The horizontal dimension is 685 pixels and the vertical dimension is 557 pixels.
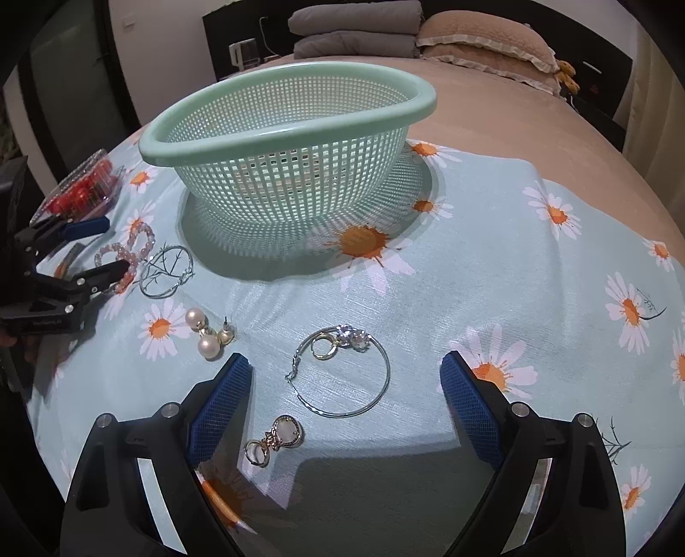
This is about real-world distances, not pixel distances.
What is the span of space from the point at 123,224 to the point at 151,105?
1.861 metres

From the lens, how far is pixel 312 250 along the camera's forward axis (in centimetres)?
15.1

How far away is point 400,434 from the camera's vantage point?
0.301ft

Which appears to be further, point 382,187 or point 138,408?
point 382,187

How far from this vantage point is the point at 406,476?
0.080m

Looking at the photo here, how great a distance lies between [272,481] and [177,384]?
0.067 metres

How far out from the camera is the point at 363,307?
128 mm

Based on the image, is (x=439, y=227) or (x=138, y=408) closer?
(x=138, y=408)

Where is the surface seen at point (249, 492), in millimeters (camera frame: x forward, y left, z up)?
(76, 36, -82)

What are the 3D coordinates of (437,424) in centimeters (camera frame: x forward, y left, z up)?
(9.3, -3.9, -5.7)

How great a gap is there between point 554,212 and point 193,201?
29.1cm

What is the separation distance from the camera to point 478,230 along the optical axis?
14.9cm

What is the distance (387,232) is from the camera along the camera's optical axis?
15.5 centimetres

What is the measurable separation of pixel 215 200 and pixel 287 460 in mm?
138

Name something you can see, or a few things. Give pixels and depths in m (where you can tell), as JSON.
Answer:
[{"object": "gold drop earring", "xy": [274, 441], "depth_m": 0.090}, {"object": "mint mesh basket", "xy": [291, 112]}, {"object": "silver hoop", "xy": [343, 373]}, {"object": "daisy-print cloth", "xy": [492, 257], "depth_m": 0.135}]

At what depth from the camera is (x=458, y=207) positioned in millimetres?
162

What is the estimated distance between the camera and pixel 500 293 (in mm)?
123

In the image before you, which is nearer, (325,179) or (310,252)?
(325,179)
